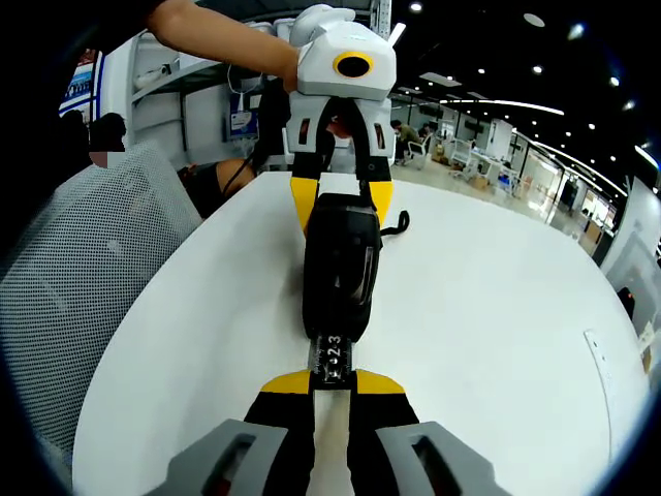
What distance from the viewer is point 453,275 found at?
0.22 metres

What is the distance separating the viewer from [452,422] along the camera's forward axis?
9.9 centimetres

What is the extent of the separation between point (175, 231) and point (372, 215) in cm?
27.4

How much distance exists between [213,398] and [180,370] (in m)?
0.04

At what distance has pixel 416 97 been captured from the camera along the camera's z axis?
152.49 inches

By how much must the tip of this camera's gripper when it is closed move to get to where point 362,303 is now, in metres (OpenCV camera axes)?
(0.013, -0.038, 0.004)

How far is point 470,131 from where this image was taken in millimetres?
3835

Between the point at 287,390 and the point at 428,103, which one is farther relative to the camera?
the point at 428,103

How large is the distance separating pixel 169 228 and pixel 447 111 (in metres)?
5.95

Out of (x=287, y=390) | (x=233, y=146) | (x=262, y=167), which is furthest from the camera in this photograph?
(x=233, y=146)

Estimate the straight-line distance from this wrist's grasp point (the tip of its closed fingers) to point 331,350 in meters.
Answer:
0.01

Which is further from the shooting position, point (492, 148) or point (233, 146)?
point (492, 148)

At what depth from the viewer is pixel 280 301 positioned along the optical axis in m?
0.17

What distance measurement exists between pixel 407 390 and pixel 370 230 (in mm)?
105

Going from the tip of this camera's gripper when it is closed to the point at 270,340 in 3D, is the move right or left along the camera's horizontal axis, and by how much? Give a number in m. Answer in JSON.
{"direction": "left", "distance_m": 0.049}

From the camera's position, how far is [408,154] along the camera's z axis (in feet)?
10.29

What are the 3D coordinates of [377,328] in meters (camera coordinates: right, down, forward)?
(0.034, 0.049, 0.160)

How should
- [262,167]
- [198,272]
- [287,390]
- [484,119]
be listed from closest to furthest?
[287,390]
[198,272]
[262,167]
[484,119]

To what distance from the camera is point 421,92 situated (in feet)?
12.28

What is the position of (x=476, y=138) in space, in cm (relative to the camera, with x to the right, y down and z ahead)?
(346.8, -302.4, 382.1)

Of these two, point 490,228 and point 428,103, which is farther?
point 428,103

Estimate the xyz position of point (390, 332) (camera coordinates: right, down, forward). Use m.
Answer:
(0.044, 0.052, 0.157)

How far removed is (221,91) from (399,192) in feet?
8.42

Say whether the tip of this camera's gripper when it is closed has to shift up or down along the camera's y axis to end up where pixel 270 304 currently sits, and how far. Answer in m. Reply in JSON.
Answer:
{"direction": "up", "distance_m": 0.028}

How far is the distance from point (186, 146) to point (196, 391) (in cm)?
226.4

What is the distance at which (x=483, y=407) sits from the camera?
0.339 ft

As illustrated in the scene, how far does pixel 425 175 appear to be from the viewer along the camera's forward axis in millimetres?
3124
